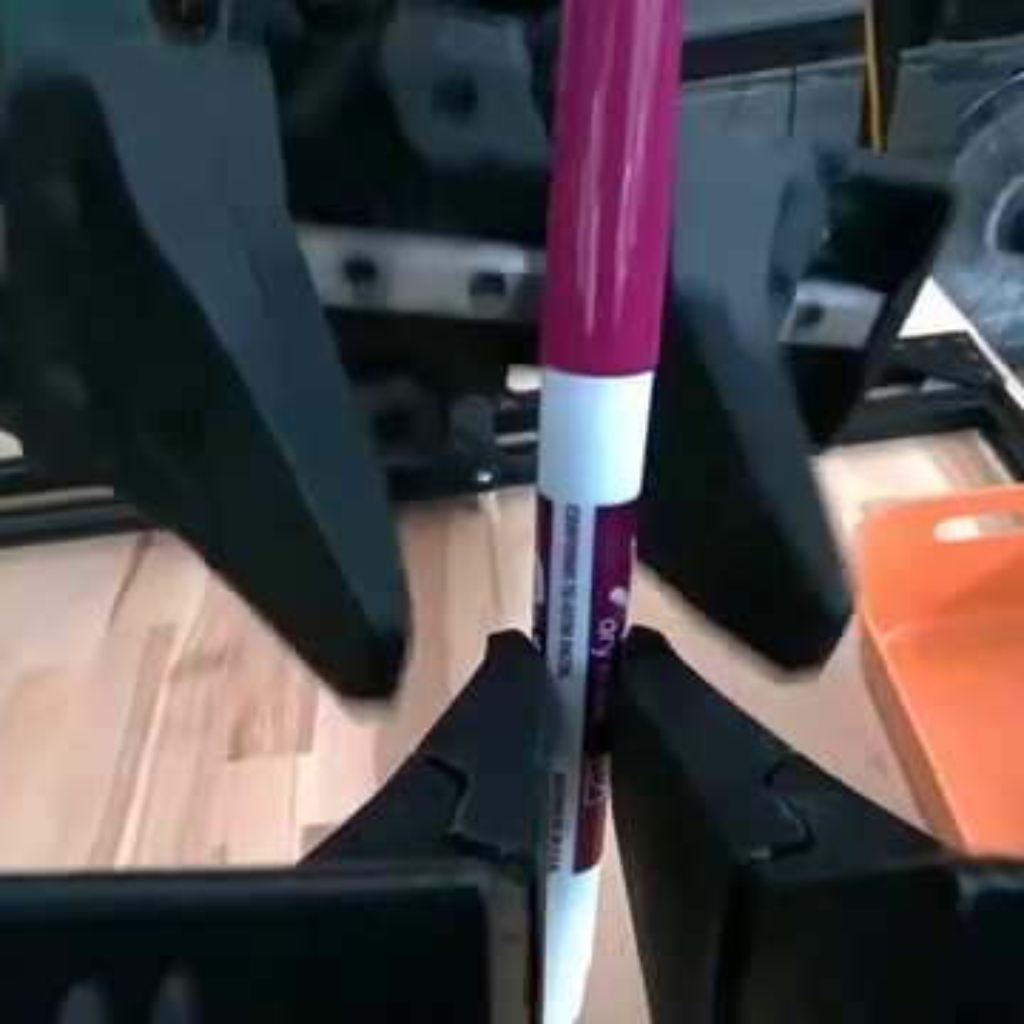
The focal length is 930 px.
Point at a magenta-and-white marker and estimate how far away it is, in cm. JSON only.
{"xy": [621, 240], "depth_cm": 8.5}
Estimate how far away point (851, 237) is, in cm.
16.7
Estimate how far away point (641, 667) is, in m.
0.094
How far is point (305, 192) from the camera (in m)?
0.136
